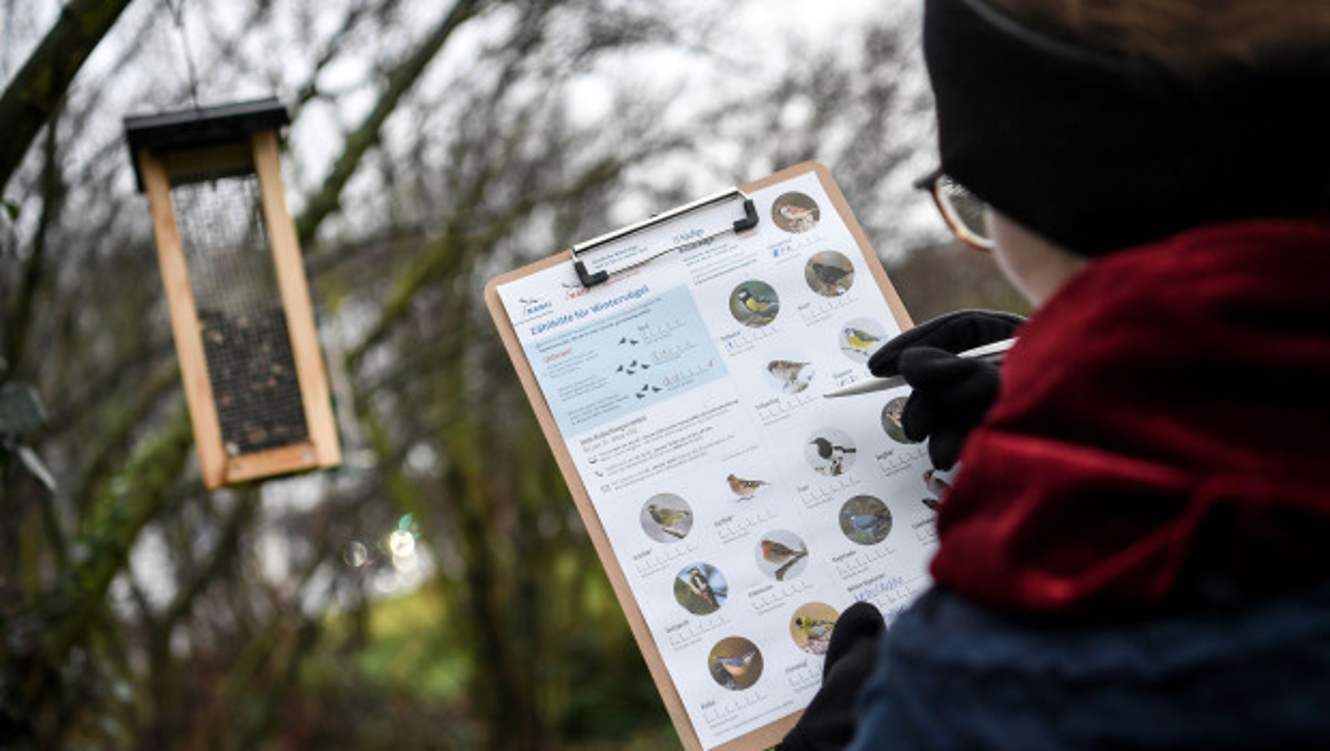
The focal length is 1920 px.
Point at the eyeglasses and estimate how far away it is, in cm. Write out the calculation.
Location: (959, 209)
Edges: (927, 174), (992, 247)
Span in the image = sqrt((992 - 927)**2 + (247 - 174)**2) = 98 px
Real span ~ 5.1 cm
Depth = focal length * real span / span in the image = 1920 * 5.1 / 98 = 99.9 cm
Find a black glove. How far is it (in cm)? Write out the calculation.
Location: (944, 376)
Edges: (929, 458), (966, 312)
Span in the image = sqrt((966 - 929)**2 + (458 - 312)**2) = 151 px
Real span ~ 8.5 cm
Depth = focal length * real span / span in the image = 1920 * 8.5 / 151 = 108.1 cm
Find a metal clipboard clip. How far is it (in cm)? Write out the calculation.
Location: (657, 222)
Edges: (573, 267), (751, 202)
Span in the image = sqrt((751 - 573)**2 + (267 - 202)**2) = 189 px
Real span ~ 11.8 cm
Depth = focal length * real span / span in the image = 1920 * 11.8 / 189 = 119.9 cm
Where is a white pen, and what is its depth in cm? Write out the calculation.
Location: (897, 380)
Edges: (826, 398), (1015, 342)
Span in the image = sqrt((1015 - 826)**2 + (398 - 342)**2) = 197 px
Real span ~ 11.0 cm
Depth = focal length * real span / span in the image = 1920 * 11.0 / 197 = 107.2 cm
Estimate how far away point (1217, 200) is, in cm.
83.3
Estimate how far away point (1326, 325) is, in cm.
79.3
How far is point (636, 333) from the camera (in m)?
1.172
